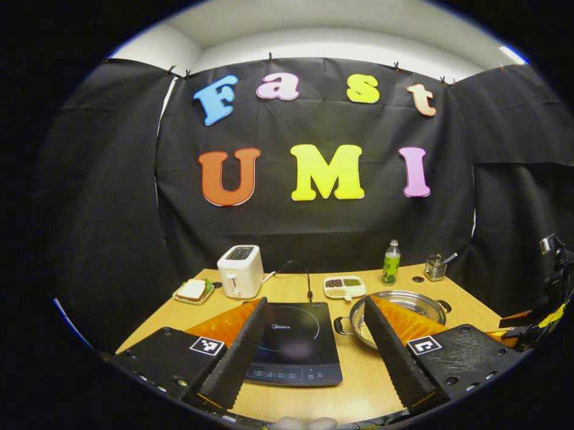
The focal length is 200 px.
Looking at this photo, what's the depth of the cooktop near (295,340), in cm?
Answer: ~35.0cm.
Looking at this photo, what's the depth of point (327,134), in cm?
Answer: ~80.0cm.
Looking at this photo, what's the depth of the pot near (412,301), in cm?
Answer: ~41.6cm.
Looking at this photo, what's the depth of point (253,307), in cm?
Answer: ~13.0cm.
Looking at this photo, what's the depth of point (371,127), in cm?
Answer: ~77.6cm.
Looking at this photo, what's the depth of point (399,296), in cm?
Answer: ~44.8cm.
